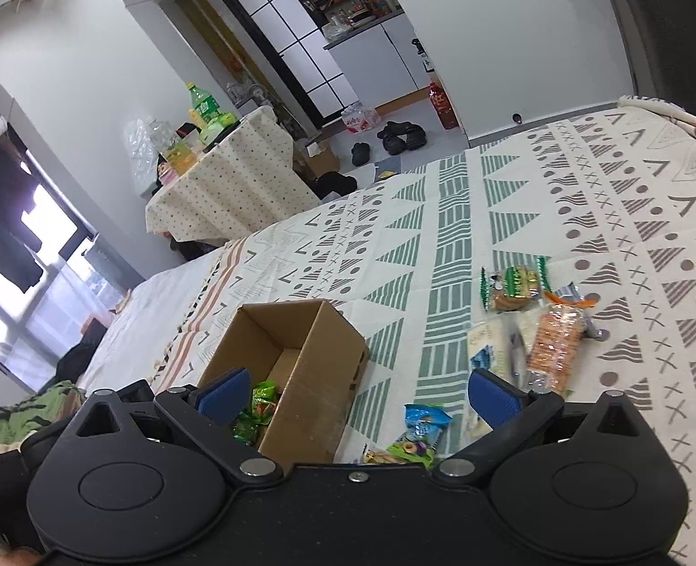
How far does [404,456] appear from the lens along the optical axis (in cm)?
25.6

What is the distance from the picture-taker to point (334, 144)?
8.403ft

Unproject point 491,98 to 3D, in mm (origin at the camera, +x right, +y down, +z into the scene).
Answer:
(642, -837, 1270)

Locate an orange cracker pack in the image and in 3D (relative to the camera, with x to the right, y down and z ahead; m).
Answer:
(553,346), at (0.160, 0.049, 0.226)

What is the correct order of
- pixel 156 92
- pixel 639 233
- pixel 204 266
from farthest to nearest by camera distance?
1. pixel 156 92
2. pixel 204 266
3. pixel 639 233

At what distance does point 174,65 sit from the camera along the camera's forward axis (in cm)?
135.6

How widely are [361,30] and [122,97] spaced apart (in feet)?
5.668

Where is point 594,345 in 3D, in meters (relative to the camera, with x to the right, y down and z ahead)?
(0.215, 0.055, 0.236)

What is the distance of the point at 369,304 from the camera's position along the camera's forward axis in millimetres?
443

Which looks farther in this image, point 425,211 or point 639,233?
point 425,211

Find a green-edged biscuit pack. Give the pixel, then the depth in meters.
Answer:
(514, 286), 0.314 meters

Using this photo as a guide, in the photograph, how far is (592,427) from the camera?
0.059 metres

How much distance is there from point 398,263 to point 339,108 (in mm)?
3108

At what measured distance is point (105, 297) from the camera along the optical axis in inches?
91.61

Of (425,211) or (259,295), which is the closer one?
(425,211)

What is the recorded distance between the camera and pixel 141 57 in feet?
4.170

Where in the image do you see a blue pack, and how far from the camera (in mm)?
(420,429), 260 mm

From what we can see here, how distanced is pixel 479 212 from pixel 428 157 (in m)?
1.321

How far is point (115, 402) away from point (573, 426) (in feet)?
0.414

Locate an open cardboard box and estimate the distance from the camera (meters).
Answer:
[321, 351], 0.309 meters

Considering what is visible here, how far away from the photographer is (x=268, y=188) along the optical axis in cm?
102.3
